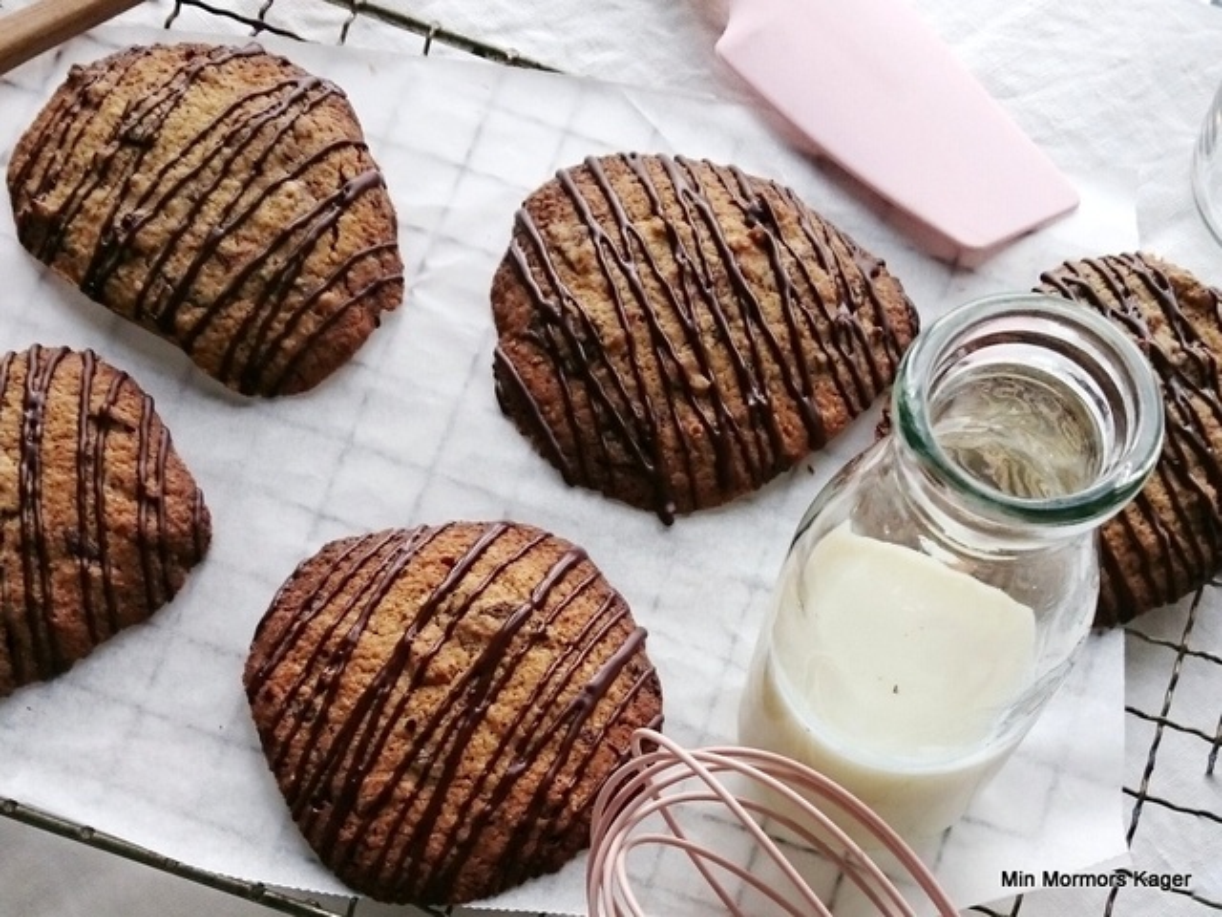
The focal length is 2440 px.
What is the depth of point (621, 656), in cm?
49.1
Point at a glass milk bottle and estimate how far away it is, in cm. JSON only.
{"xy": [953, 558], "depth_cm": 41.8}
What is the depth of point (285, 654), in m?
0.489
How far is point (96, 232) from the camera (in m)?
0.512
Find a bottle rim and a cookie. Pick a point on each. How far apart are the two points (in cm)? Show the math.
Bottle rim: pixel (1053, 327), depth: about 40.9 cm
Cookie: pixel (686, 331), depth: about 51.0 cm
Difference across the image: about 5.9 cm
Depth difference = 51.0 - 40.9 = 10.1 cm
Total distance = sqrt(difference across the image^2 + depth difference^2) = sqrt(5.9^2 + 10.1^2) = 11.7 cm
